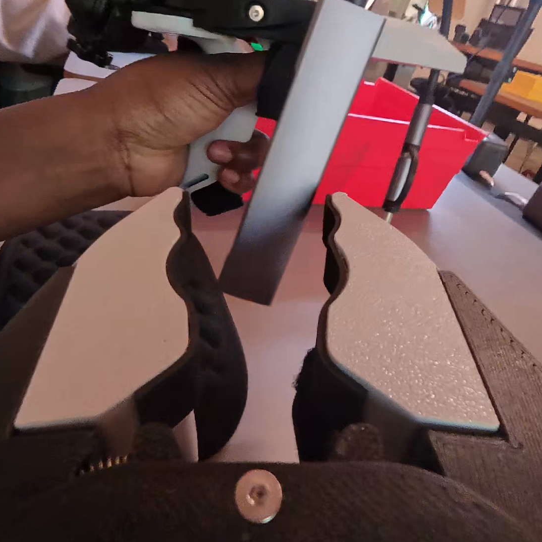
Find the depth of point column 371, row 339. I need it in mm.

~78 mm.

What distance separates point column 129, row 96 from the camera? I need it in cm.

~16.9 cm.

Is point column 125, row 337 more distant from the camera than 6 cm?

Yes.

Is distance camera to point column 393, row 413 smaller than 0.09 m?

Yes.

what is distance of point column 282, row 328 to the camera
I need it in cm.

~26.5 cm.

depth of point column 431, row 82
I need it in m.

~0.164 m.

